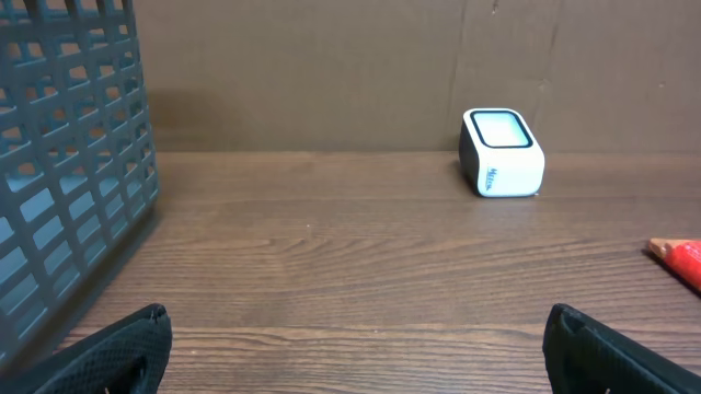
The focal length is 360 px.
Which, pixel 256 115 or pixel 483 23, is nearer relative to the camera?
pixel 483 23

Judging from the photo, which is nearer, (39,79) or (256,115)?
(39,79)

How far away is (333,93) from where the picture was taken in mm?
580

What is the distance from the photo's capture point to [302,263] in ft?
1.192

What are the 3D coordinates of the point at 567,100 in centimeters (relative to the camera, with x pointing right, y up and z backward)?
(35.7, 16.1, -58.1)

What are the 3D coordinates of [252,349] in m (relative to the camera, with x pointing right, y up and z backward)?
(-0.076, -0.118, -0.275)

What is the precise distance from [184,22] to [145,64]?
98 millimetres

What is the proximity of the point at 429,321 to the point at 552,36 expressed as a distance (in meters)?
0.483

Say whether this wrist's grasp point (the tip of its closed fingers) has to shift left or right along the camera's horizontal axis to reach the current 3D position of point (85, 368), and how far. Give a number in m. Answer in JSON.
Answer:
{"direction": "left", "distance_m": 0.046}

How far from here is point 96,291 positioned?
12.63 inches

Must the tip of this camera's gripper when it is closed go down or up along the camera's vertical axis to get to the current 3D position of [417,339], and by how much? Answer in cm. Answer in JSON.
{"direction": "down", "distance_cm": 8.0}

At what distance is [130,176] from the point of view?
34.6 cm

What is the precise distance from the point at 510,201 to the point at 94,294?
1.560 ft

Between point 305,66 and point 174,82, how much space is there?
21.6 cm

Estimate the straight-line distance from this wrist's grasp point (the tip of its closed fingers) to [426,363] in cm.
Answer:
20.1

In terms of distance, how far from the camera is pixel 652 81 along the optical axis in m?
0.565

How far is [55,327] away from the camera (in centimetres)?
27.7

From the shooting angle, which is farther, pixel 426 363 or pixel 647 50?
pixel 647 50

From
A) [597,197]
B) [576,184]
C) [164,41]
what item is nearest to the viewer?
[597,197]

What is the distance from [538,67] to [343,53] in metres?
0.308

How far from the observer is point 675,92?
573 mm

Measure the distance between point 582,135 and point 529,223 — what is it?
29.6 cm

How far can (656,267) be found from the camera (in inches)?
14.11

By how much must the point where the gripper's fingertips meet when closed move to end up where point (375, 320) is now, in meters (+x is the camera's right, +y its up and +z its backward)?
(0.021, -0.070, -0.206)

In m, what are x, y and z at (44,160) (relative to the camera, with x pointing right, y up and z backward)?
(-0.208, 0.025, -0.239)

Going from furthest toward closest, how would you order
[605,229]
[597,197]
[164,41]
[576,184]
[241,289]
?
1. [164,41]
2. [576,184]
3. [597,197]
4. [605,229]
5. [241,289]

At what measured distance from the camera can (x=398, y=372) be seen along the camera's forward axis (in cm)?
25.9
